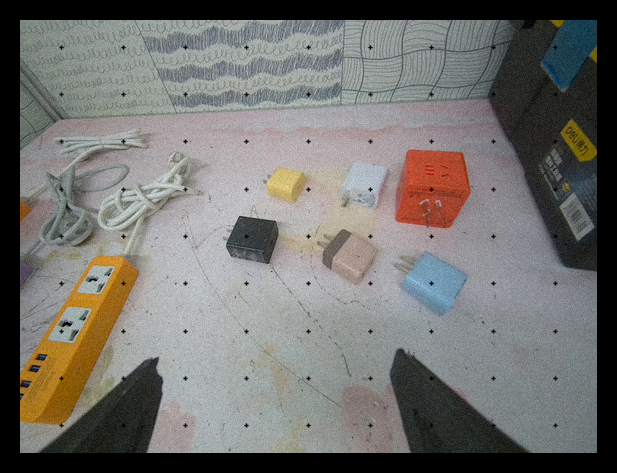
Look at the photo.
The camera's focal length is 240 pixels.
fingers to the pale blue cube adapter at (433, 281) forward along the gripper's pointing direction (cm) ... 12.4
